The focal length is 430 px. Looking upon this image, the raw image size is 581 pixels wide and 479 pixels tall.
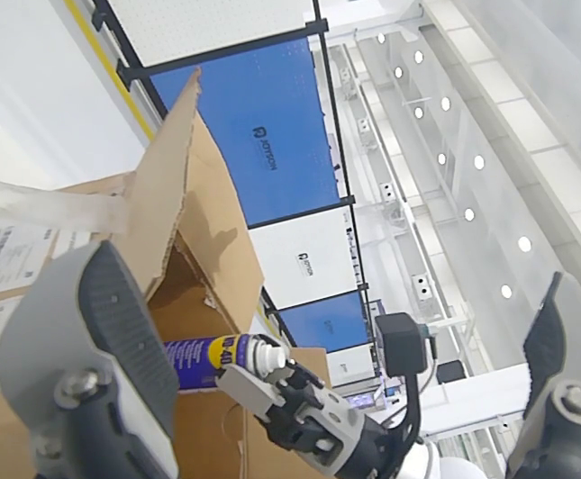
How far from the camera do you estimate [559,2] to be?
4.760 meters

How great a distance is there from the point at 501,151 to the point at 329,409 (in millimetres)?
6372

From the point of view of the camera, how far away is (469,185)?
21.299ft

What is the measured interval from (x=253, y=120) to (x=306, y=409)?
2.635 m

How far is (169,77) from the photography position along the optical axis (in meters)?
2.524

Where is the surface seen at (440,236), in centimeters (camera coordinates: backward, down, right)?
(-662.9, -5.4, 236.8)

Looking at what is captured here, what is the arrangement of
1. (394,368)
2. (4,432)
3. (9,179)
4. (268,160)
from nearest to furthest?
1. (4,432)
2. (394,368)
3. (9,179)
4. (268,160)

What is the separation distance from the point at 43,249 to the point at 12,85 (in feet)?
5.026

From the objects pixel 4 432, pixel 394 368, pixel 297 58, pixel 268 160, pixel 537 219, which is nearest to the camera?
pixel 4 432

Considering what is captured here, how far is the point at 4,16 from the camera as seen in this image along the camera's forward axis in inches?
63.96

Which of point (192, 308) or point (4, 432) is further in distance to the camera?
point (192, 308)

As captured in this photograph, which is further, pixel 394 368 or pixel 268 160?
pixel 268 160

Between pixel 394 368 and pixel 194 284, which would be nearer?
pixel 394 368

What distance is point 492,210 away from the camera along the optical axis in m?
6.056

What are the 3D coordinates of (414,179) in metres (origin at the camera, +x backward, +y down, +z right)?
(-7.083, -1.008, 2.085)

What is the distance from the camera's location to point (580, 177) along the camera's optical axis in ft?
16.077

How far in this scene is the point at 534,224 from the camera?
5371mm

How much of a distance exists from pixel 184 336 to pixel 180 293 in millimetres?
86

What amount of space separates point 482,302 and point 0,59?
606.3 centimetres

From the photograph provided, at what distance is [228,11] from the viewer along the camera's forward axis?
2275 millimetres

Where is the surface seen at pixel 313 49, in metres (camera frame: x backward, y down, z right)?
(-2.518, -1.102, 0.132)

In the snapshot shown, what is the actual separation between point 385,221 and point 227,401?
651.0 cm

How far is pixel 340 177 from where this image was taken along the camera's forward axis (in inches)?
128.09
